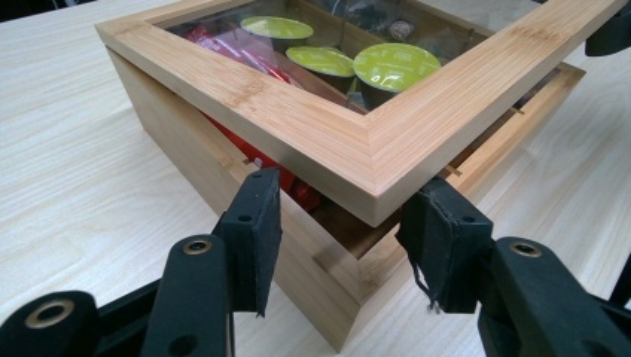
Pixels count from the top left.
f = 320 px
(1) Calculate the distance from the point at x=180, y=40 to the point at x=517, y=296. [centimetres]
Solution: 18.1 cm
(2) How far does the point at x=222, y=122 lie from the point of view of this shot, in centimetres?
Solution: 11.6 cm
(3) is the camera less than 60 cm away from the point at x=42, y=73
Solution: yes
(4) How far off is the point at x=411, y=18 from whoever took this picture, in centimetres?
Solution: 27.3 cm
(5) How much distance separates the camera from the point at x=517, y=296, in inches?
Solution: 2.2 in
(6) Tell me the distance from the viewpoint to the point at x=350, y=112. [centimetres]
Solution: 9.2 cm
